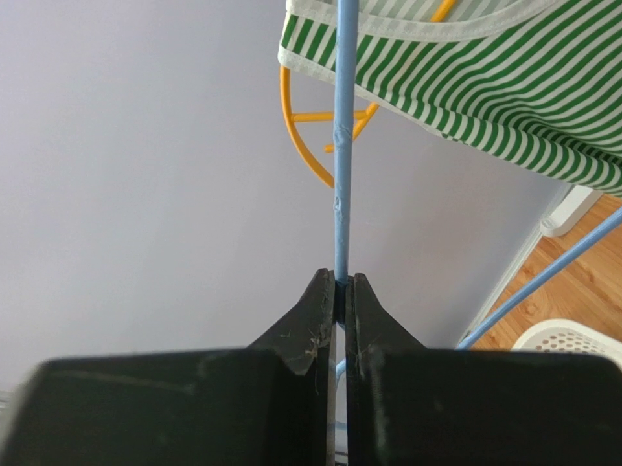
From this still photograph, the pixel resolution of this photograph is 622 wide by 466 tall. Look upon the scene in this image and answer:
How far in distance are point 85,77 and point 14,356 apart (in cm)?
46.4

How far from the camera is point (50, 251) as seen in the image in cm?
62.5

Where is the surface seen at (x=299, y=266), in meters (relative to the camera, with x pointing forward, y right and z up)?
(0.675, -0.017, -0.053)

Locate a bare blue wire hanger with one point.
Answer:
[345, 146]

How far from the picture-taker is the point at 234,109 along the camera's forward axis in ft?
1.844

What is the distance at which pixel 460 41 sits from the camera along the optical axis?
25.9 cm

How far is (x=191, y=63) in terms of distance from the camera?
1.746ft

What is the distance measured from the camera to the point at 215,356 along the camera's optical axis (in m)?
0.036

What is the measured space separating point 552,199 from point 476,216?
0.123 metres

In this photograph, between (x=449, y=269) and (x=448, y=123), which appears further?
(x=449, y=269)

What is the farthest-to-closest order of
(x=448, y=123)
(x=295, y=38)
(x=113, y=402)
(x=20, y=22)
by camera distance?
(x=20, y=22) > (x=448, y=123) > (x=295, y=38) > (x=113, y=402)

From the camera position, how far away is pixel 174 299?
68.1 cm

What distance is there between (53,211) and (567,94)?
0.625 meters

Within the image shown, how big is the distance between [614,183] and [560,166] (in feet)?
0.153

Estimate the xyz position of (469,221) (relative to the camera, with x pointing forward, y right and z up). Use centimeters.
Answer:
(67.2, 26.3, 1.9)

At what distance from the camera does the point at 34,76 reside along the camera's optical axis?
524mm

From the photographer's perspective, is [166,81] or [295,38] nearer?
[295,38]

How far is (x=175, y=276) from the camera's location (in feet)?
2.174
